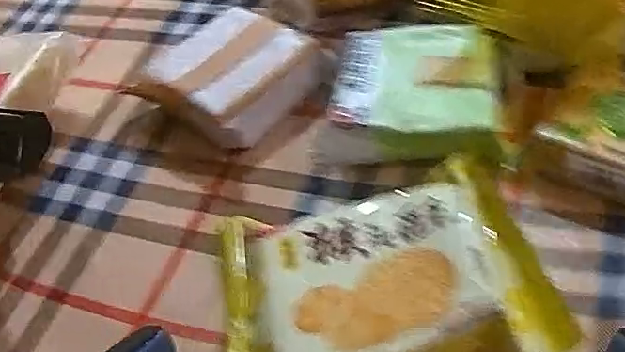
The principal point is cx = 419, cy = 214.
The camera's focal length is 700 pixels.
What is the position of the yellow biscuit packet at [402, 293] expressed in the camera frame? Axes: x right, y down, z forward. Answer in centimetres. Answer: (0.3, 3.2, 16.8)
